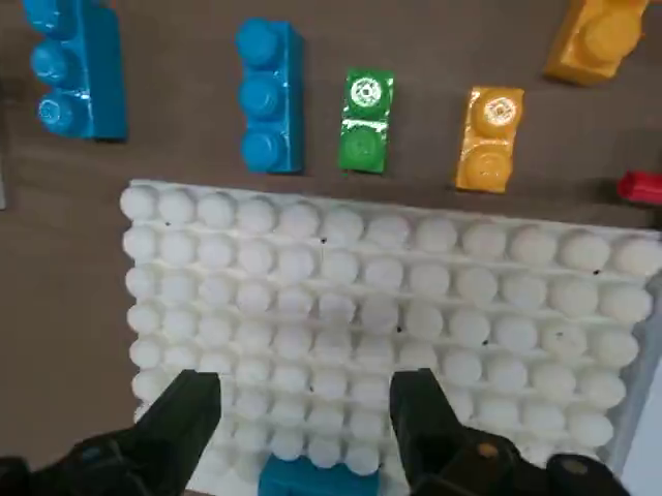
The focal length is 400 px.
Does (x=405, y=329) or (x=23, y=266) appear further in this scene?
(x=23, y=266)

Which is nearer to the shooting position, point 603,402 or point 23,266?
point 603,402

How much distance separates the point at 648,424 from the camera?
28.2cm

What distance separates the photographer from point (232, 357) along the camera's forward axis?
32.5 cm

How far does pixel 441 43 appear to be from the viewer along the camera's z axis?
272 millimetres

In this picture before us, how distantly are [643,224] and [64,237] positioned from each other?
1.539 ft

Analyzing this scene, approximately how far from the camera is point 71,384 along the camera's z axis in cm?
39.7

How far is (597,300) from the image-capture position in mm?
259

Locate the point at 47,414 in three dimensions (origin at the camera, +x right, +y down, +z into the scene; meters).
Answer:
(-0.298, 0.169, 0.412)

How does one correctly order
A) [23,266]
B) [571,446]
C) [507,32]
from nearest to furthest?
[507,32], [571,446], [23,266]

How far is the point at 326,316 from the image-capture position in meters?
0.294

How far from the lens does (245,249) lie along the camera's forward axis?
0.962ft

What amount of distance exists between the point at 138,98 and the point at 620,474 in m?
0.468

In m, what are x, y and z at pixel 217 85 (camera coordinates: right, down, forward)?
(-0.089, -0.128, 0.305)

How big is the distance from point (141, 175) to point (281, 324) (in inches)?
6.80

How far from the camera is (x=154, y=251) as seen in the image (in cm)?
30.8

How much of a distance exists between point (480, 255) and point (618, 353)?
11.3cm

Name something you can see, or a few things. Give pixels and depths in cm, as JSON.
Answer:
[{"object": "white baseplate", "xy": [517, 311], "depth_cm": 27.5}, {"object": "green block", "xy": [364, 121], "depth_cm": 24.7}]
